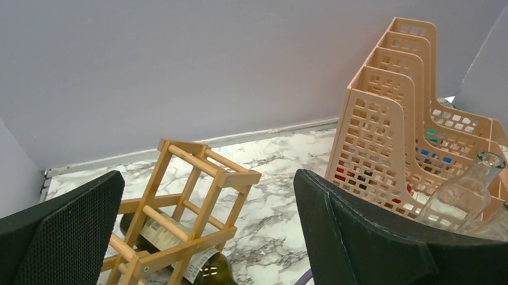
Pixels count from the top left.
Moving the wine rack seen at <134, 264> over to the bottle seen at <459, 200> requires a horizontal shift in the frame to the right.
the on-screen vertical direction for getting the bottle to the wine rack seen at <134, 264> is down
